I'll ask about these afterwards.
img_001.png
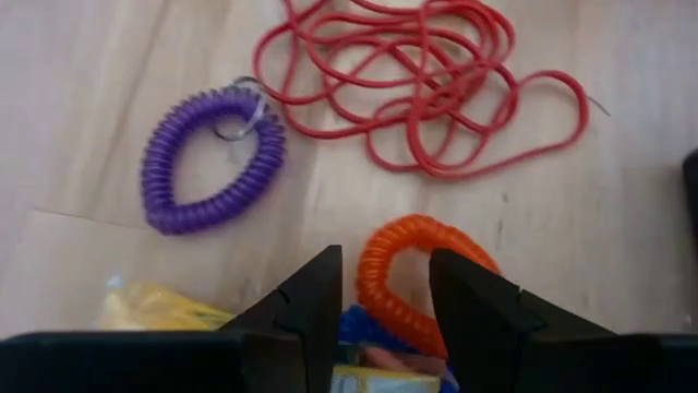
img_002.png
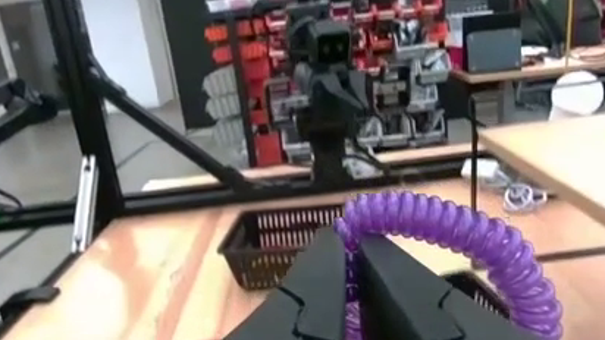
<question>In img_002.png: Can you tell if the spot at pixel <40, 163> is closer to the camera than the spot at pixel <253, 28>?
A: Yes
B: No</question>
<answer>B</answer>
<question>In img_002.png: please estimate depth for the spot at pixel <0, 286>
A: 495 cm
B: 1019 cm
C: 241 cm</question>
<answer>C</answer>
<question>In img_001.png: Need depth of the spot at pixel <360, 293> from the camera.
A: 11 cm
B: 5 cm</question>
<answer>A</answer>
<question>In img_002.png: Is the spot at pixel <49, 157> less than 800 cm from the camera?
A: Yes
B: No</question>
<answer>A</answer>
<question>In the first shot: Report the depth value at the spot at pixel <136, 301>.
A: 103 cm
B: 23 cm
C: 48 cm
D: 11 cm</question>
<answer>D</answer>
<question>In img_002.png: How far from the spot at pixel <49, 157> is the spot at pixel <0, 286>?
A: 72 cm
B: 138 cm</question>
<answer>B</answer>
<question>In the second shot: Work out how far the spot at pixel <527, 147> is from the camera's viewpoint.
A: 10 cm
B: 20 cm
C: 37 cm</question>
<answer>C</answer>
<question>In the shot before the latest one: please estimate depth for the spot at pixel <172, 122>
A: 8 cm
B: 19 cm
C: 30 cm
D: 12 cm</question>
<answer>D</answer>
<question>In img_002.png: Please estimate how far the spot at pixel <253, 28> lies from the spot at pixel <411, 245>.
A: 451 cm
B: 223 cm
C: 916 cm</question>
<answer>B</answer>
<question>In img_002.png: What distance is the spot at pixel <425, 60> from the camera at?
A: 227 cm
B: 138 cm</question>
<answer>A</answer>
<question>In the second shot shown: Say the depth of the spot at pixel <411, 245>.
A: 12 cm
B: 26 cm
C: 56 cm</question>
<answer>C</answer>
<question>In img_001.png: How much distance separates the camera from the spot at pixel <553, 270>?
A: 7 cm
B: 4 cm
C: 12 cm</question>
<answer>C</answer>
